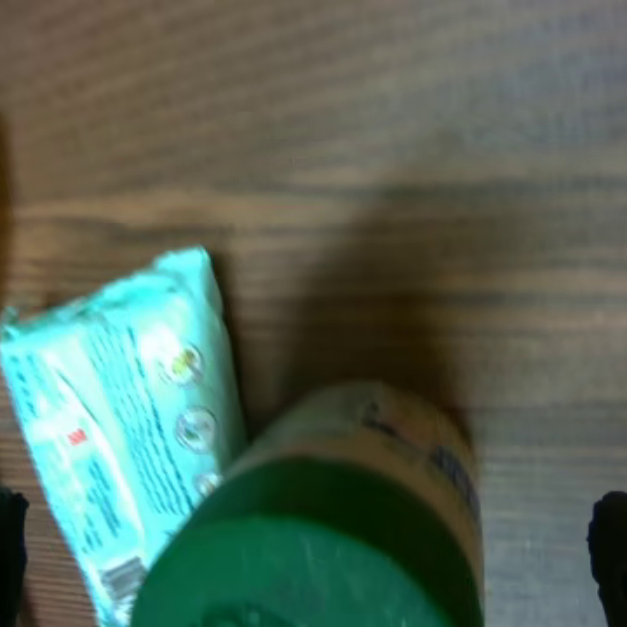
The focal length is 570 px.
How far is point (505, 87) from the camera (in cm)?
15.1
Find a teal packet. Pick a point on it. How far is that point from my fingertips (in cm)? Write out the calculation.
Where the fingertips would meet: at (319, 518), depth ≈ 9.5 cm
Teal packet: at (119, 359), depth ≈ 15.9 cm
Forward = object depth − fingertip depth = 15.9 − 9.5 = 6.4 cm
Right of the fingertips ≈ -5.7 cm
Down from the fingertips ≈ -2.1 cm
Distance = √(forward² + right² + down²) = √(6.4² + (-5.7)² + (-2.1)²) = 8.8 cm
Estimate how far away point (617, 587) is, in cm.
8.8
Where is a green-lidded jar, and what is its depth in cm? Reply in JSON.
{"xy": [331, 539], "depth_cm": 9.0}
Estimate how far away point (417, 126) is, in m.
0.16
